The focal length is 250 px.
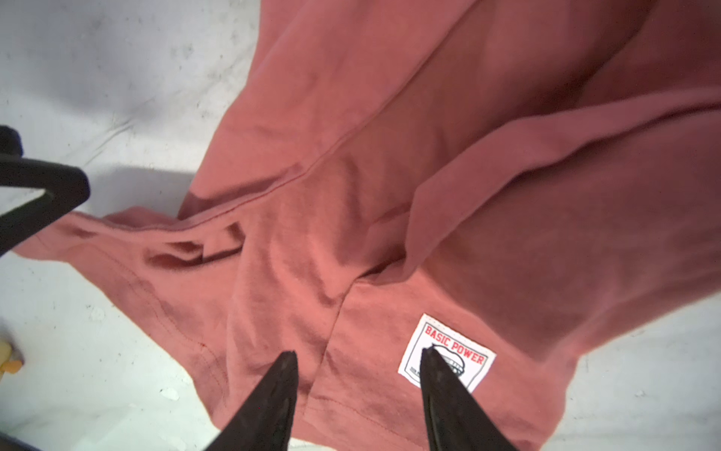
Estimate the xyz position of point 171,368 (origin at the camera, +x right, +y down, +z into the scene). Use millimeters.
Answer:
(-147, 108, 200)

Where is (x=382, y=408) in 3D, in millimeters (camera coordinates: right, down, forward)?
(17, 110, 161)

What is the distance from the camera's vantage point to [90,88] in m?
0.164

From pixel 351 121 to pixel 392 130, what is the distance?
2.5 centimetres

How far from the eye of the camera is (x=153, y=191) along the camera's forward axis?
16.8 centimetres

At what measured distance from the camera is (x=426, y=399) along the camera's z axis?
88 millimetres

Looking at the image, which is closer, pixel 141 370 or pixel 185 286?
pixel 185 286

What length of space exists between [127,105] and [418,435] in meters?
0.267

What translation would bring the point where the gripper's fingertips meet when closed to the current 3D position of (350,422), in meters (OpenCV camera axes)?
(-0.004, 0.070, 0.068)

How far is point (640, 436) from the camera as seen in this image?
0.452 feet

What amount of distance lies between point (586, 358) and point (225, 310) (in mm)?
215

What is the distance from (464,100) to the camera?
0.392 feet

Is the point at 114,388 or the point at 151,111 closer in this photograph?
the point at 151,111

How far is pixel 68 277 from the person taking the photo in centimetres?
20.2

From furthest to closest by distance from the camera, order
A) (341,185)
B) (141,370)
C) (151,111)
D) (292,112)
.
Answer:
(141,370) → (151,111) → (341,185) → (292,112)

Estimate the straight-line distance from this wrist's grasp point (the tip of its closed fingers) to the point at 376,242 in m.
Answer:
0.059

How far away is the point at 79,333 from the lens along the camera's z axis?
0.695ft

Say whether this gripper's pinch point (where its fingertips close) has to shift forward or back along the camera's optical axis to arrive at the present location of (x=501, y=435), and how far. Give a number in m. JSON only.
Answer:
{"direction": "back", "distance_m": 0.036}

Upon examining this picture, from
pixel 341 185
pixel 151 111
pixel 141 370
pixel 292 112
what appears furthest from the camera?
pixel 141 370

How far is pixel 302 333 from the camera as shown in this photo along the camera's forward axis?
15.9 centimetres

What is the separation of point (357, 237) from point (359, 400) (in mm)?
100

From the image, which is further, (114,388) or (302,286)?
(114,388)

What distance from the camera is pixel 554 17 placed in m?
0.100

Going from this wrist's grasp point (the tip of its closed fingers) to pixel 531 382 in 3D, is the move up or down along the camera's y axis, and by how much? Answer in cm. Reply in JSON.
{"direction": "down", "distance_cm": 3.1}

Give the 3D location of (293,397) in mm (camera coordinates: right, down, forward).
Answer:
(-23, 60, 93)

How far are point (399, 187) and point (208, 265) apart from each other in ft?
0.409

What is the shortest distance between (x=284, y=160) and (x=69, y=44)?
17.0 centimetres
